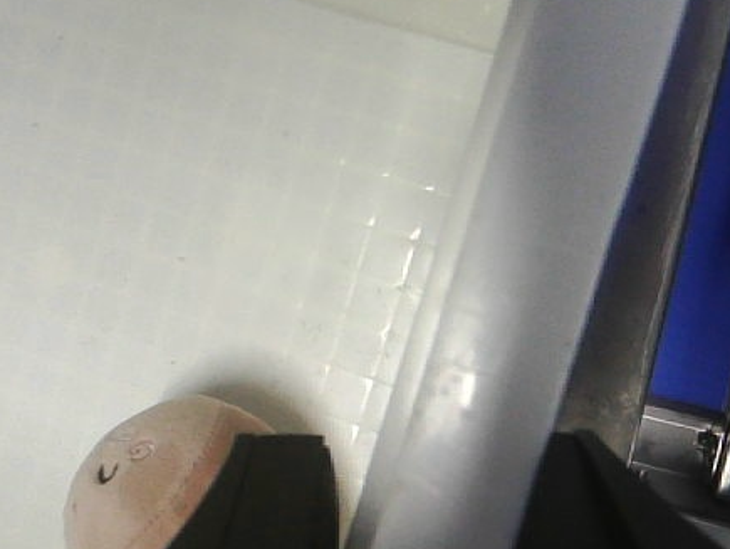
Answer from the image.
The spot at pixel (353, 494) appears at a camera distance of 0.323 meters.
The spot at pixel (692, 111) appears at a camera distance of 0.298 meters.
The spot at pixel (111, 9) appears at a camera distance of 0.342 meters.
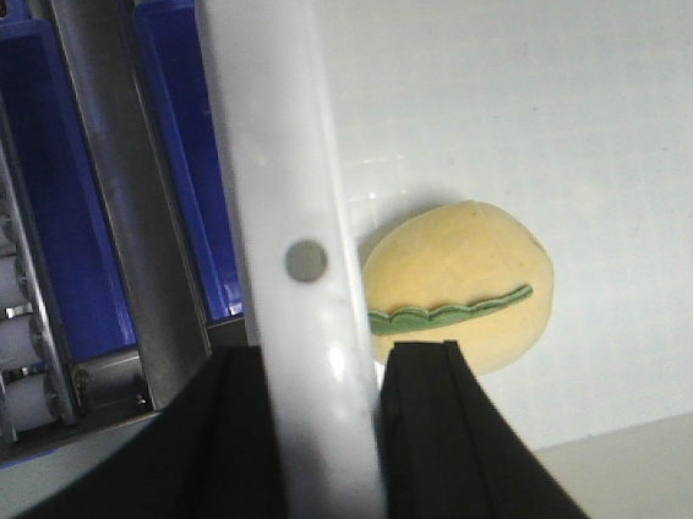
The spot at pixel (617, 460) appears at a camera distance of 0.312 meters.
The spot at pixel (631, 162) appears at a camera distance of 0.336 meters.
The spot at pixel (58, 340) appears at a camera distance of 0.350 meters.
